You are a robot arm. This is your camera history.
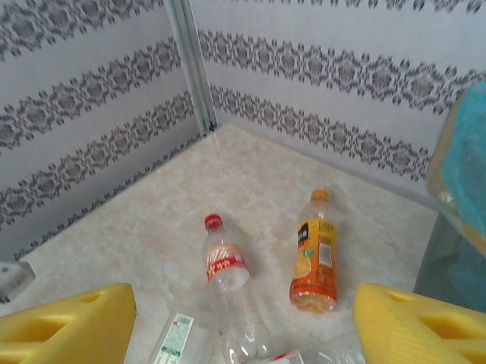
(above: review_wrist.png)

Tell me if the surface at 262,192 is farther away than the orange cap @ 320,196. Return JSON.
{"result": true}
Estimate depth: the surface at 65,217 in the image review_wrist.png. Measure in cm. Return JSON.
{"result_cm": 66.9}
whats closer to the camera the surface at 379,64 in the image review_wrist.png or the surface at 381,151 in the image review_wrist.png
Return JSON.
{"result": "surface at 379,64 in the image review_wrist.png"}
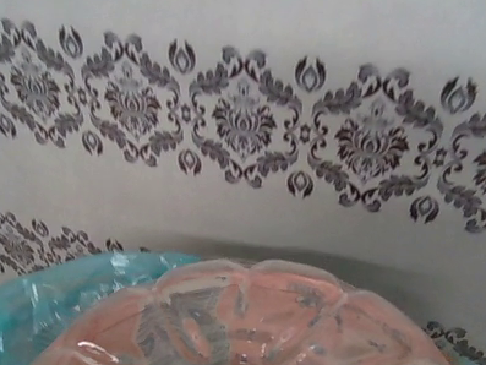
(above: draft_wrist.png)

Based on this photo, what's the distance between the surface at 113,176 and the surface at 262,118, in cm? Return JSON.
{"result_cm": 10.3}
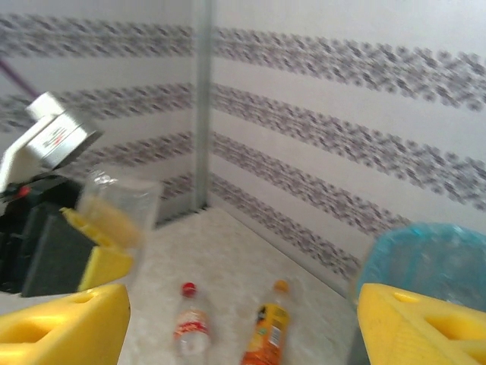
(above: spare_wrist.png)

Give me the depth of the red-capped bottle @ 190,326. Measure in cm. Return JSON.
{"result_cm": 50.3}
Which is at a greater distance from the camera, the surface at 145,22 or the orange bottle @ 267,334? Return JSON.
{"result": "surface at 145,22"}
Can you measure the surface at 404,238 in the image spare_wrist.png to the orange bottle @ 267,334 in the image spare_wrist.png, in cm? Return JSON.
{"result_cm": 27.3}
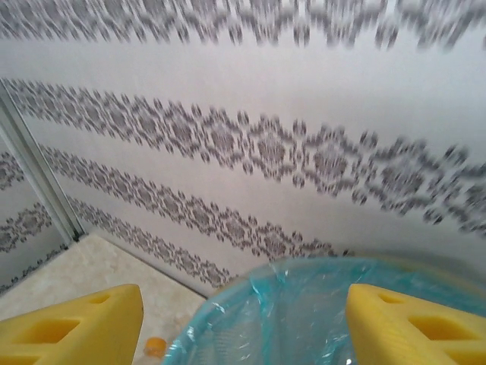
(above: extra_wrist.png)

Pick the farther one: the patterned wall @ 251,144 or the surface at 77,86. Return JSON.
{"result": "surface at 77,86"}
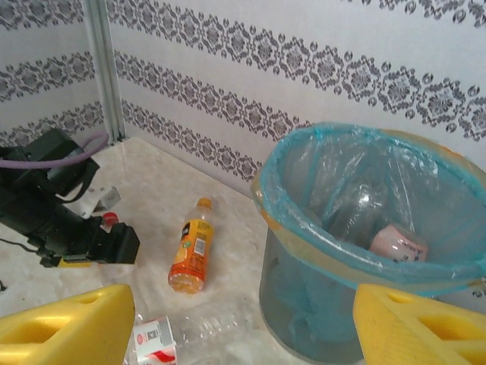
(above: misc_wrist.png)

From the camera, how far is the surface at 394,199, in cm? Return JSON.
{"result_cm": 45.5}
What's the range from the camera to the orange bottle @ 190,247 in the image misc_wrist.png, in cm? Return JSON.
{"result_cm": 52.7}
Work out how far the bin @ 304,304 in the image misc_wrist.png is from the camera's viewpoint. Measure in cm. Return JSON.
{"result_cm": 38.4}
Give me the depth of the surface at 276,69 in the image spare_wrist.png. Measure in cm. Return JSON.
{"result_cm": 64.4}
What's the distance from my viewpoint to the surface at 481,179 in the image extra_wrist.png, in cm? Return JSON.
{"result_cm": 20.9}
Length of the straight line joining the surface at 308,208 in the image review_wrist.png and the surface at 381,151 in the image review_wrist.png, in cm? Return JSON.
{"result_cm": 18.2}
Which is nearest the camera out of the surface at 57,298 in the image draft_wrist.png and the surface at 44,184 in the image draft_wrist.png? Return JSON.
{"result": "surface at 57,298 in the image draft_wrist.png"}
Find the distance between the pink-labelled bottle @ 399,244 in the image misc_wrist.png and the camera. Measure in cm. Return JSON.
{"result_cm": 41.5}
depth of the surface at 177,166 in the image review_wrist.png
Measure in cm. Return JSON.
{"result_cm": 71.0}
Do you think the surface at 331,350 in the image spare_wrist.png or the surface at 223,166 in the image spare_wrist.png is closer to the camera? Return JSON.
{"result": "surface at 331,350 in the image spare_wrist.png"}
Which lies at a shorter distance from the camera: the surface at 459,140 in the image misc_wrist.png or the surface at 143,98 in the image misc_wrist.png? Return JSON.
{"result": "surface at 459,140 in the image misc_wrist.png"}
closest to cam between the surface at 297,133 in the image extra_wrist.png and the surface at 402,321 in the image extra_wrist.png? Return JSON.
{"result": "surface at 402,321 in the image extra_wrist.png"}
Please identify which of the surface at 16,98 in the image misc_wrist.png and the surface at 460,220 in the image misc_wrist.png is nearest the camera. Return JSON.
{"result": "surface at 460,220 in the image misc_wrist.png"}
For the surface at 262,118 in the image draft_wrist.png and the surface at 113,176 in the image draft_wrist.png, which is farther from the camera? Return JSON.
{"result": "surface at 113,176 in the image draft_wrist.png"}
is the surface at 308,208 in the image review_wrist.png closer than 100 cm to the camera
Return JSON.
{"result": true}
